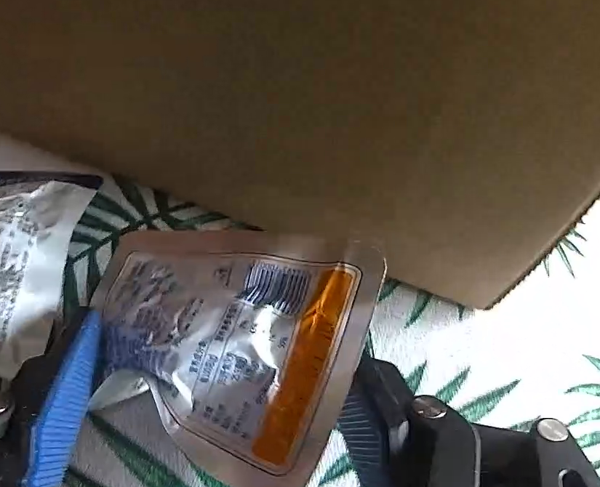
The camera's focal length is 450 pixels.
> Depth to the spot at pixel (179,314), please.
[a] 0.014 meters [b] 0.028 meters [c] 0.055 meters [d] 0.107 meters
d
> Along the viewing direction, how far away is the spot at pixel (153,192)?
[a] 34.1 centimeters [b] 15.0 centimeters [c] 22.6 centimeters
b
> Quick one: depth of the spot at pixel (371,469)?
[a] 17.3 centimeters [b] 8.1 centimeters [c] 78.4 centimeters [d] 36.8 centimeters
b
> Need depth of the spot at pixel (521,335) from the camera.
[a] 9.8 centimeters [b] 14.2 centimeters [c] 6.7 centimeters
b
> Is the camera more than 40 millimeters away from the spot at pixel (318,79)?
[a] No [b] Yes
b
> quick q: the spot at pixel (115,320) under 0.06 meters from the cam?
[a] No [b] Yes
a
